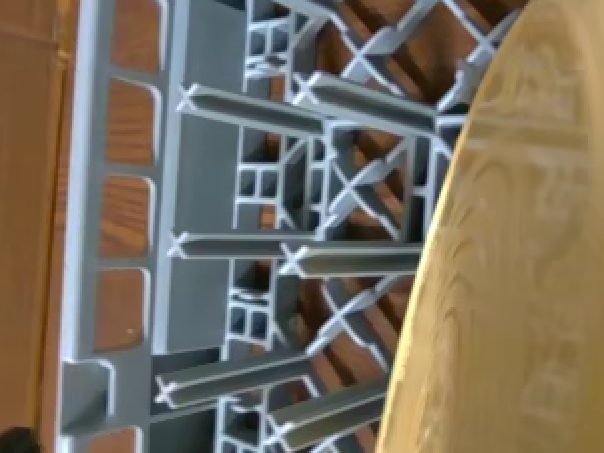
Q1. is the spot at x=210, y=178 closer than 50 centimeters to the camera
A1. Yes.

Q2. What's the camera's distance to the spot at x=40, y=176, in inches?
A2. About 17.5 inches.

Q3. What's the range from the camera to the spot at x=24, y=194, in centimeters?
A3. About 43.8 centimeters.

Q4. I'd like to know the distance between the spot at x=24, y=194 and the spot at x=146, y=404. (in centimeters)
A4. About 21.9 centimeters.

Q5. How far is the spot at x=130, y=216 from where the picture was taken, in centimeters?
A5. About 27.9 centimeters.

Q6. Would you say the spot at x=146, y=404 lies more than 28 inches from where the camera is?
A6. No.

